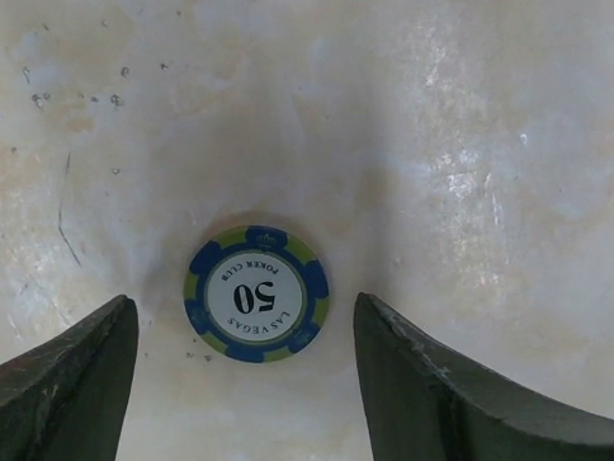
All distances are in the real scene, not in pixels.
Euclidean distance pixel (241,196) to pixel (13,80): 66 mm.
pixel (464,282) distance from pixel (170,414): 94 mm.
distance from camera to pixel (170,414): 164 mm.
